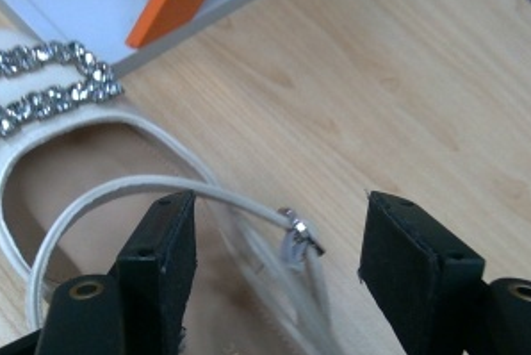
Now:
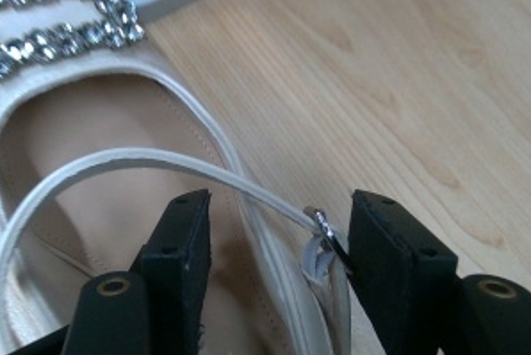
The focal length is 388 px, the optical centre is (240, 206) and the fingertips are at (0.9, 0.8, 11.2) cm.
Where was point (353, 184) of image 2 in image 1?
[310, 198]
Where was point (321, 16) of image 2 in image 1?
[263, 61]
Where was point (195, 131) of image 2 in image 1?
[170, 166]
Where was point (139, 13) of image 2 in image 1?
[114, 71]
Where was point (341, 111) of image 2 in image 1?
[291, 138]
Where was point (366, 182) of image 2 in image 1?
[321, 195]
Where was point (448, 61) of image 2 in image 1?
[372, 89]
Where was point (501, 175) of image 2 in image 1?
[431, 177]
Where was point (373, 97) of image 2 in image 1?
[316, 123]
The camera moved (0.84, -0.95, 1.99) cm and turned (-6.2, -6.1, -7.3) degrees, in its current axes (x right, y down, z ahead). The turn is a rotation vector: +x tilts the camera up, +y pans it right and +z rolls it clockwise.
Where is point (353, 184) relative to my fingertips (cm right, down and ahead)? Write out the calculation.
Same point in image 1: (310, 198)
Lens distortion: small
With the camera's turn undone = (310, 198) rotated by (6.2, 6.1, 7.3) degrees = (357, 167)
Parallax in y = 167 − 184 = -17 px
Pixels from centre = 167 − 206 = -39 px
Depth = (focal length × move down − pixels from centre × move ahead) ÷ parallax = (388 × (-0.95) − (-39) × 1.99) ÷ (-17) = (-368.6 − (-77.61)) ÷ (-17) = -290.99 ÷ (-17) = 17.1 cm
Right of the camera = (x − centre x) × depth ÷ focal length = (353 − 240) × 17.1 ÷ 388 = 5.0 cm
Down from the camera = (y − centre y) × depth ÷ focal length = (184 − 206) × 17.1 ÷ 388 = -1.0 cm
From the fingertips = (right, down, depth) − fingertips = (5.0, -1.0, 17.1) − (0.9, 0.8, 11.2) = (4.1, -1.8, 5.9) cm
Between the fingers? no
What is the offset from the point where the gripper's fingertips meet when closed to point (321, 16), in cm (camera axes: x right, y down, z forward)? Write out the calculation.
Same point in image 1: (263, 61)
Lens distortion: small
With the camera's turn undone = (263, 61) rotated by (6.2, 6.1, 7.3) degrees = (329, 16)
Parallax in x = 329 − 321 = 8 px, too small to triangulate
Depth ≈ 18.9 cm
Right of the camera = (x − centre x) × depth ÷ focal length = (321 − 240) × 18.9 ÷ 388 = 3.9 cm
Down from the camera = (y − centre y) × depth ÷ focal length = (16 − 206) × 18.9 ÷ 388 = -9.3 cm
From the fingertips = (right, down, depth) − fingertips = (3.9, -9.3, 18.9) − (0.9, 0.8, 11.2) = (3.0, -10.1, 7.7) cm
Between the fingers? no
